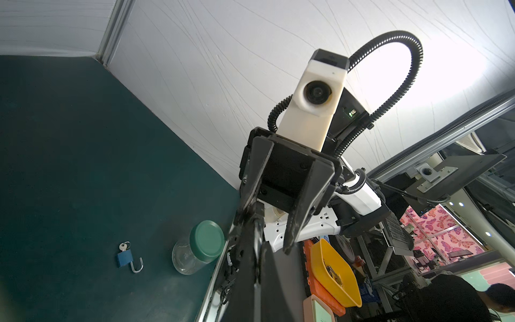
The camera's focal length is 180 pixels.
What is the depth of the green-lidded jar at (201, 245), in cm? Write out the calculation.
Real size ≈ 13.7 cm
Opposite edges: (175, 268), (221, 229)
Size in the image = sqrt((221 - 175)^2 + (268 - 229)^2) = 60 px
Depth = focal length * real size / size in the image = 180 * 13.7 / 60 = 41.1 cm
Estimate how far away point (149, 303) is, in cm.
36.0
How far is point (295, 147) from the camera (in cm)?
17.4
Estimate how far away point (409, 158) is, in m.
0.625
